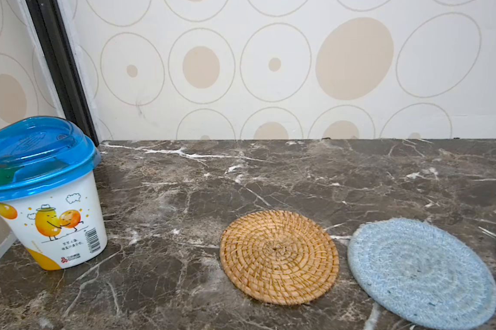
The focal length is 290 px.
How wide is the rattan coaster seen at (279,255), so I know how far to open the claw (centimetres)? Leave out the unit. 10.5
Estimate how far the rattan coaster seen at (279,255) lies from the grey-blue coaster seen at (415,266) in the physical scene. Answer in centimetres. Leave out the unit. 11.0
